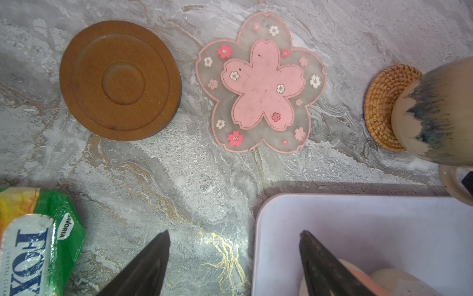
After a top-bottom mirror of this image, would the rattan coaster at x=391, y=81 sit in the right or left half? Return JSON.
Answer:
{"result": "right"}
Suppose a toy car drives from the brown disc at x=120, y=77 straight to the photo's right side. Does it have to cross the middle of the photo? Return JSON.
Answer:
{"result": "yes"}
